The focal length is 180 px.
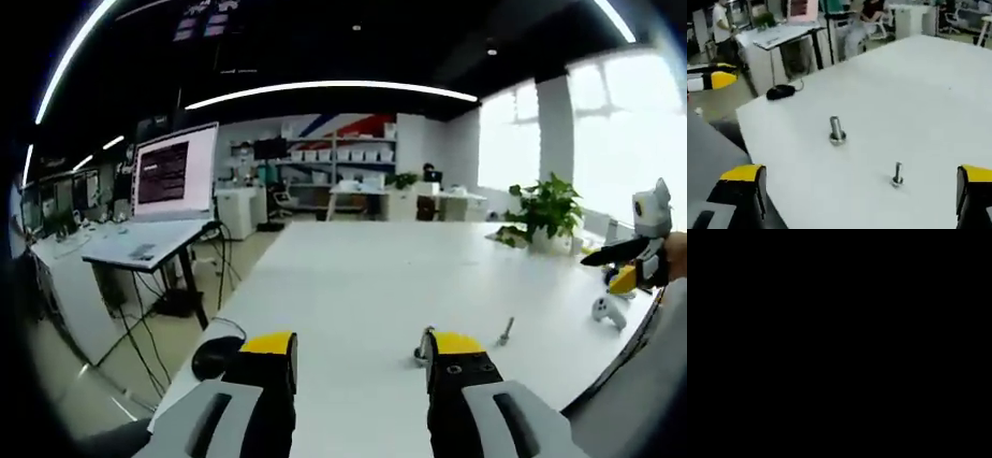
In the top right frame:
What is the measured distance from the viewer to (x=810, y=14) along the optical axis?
2.429 ft

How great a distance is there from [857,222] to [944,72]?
602 mm

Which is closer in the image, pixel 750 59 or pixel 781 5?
pixel 750 59

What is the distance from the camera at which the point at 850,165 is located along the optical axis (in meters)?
0.36

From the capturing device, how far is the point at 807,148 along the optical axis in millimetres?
414

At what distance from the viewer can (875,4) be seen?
7.295 feet

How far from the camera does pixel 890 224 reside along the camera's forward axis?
0.24 metres

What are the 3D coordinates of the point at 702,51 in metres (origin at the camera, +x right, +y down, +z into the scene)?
(-4.311, -1.712, 4.317)

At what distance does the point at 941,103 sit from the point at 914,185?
27.8 cm

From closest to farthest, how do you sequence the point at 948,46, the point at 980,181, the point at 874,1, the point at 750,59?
1. the point at 980,181
2. the point at 948,46
3. the point at 750,59
4. the point at 874,1

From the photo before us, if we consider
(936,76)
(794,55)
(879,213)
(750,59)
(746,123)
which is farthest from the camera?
(794,55)

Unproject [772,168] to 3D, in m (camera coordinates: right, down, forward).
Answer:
(-0.146, 0.121, 0.374)

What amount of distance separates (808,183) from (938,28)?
4.18 m

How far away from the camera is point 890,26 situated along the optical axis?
3279 mm

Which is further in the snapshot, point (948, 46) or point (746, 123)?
point (948, 46)

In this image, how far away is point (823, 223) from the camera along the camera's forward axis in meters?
0.26

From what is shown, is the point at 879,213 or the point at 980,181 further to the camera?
the point at 879,213

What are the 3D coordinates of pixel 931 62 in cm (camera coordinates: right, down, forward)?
(39.6, -21.6, 69.8)

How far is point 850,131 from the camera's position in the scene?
441mm

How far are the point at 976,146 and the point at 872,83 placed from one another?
0.40m

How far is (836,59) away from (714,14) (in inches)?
109.41

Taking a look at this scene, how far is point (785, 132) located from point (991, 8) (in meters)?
5.12

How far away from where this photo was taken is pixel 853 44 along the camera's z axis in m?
2.38
